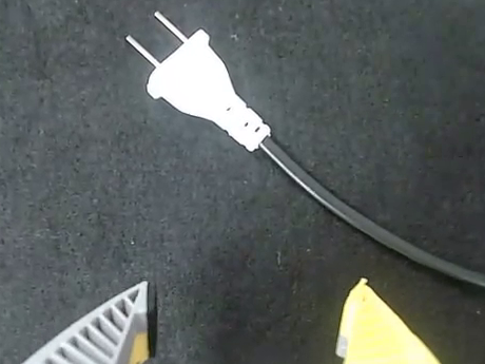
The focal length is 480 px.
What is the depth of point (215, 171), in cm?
15.2
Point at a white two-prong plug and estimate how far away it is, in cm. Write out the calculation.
Position in the image: (192, 78)
Endpoints: (170, 103), (225, 67)
Apparent size = √((225 - 170)² + (103 - 67)²) = 66 px
Physical size ≈ 2.1 cm
Depth = focal length · physical size / apparent size = 480 · 2.1 / 66 = 15.3 cm
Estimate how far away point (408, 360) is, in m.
0.093
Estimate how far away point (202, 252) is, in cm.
15.0
